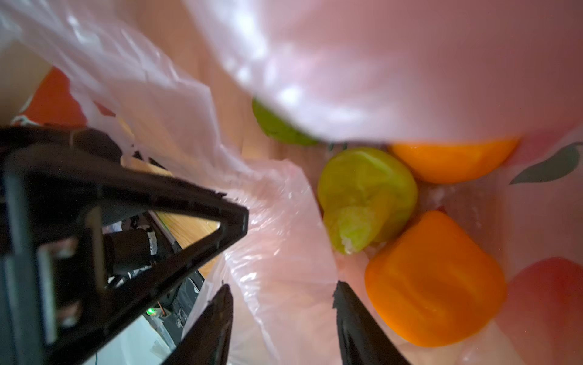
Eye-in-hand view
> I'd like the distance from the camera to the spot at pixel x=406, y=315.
~118 millimeters
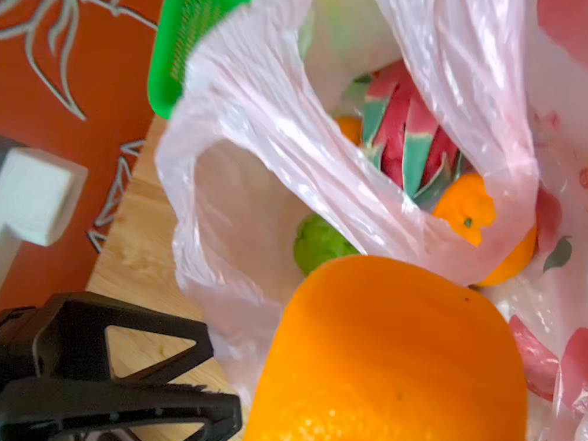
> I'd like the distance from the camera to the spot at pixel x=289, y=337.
~73 millimeters
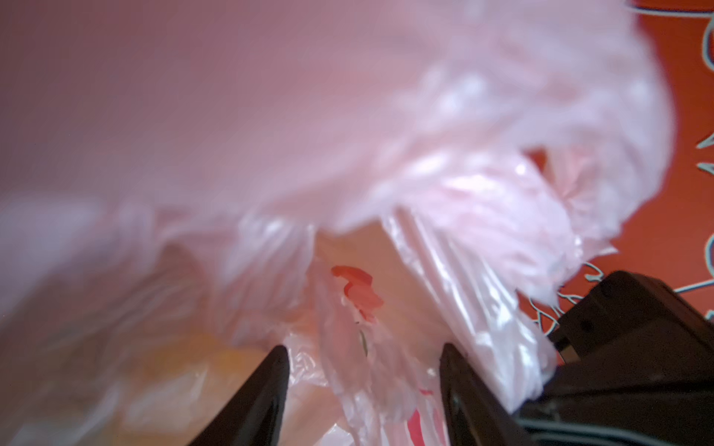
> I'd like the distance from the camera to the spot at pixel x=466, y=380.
~75 millimeters
